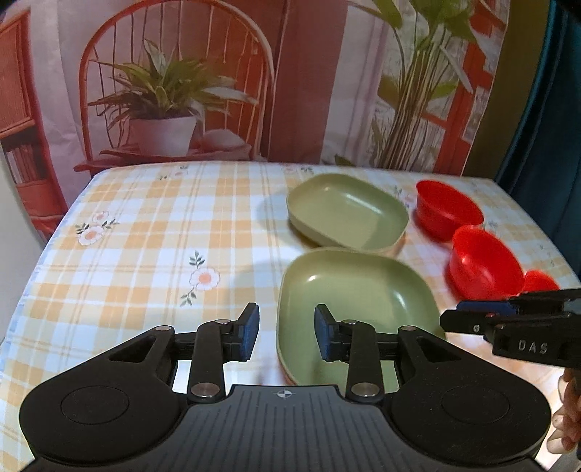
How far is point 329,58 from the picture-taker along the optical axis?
377 millimetres

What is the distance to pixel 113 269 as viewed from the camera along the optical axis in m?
0.241

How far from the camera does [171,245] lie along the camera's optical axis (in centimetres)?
27.5

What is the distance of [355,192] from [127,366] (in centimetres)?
34.6

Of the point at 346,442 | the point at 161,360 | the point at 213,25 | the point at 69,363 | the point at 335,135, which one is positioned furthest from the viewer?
the point at 335,135

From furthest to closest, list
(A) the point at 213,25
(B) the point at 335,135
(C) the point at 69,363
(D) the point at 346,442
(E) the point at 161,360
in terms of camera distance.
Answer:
(B) the point at 335,135, (A) the point at 213,25, (C) the point at 69,363, (E) the point at 161,360, (D) the point at 346,442

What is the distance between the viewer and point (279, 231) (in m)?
0.307

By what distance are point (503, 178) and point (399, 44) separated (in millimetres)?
540

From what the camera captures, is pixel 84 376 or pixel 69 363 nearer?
pixel 84 376

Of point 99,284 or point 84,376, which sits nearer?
point 84,376

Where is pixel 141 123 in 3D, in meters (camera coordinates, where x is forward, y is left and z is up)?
(0.422, 0.267, 0.226)

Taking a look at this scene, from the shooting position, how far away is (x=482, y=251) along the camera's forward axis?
10.93 inches

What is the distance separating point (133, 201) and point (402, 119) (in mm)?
493

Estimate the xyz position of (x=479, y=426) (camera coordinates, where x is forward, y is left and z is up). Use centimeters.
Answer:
(3.7, -4.2, -3.9)

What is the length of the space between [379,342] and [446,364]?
0.029 meters

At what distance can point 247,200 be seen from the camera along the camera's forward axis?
34.5 centimetres

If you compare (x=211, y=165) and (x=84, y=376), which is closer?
(x=84, y=376)

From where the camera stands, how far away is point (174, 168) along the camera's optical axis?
15.72 inches

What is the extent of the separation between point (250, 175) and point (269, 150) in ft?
0.459

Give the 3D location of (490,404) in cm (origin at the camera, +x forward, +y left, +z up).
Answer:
(4.2, -4.9, -3.8)

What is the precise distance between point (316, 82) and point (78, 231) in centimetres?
43.4

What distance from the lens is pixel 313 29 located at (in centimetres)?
33.8

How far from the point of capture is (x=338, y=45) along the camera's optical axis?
359 millimetres
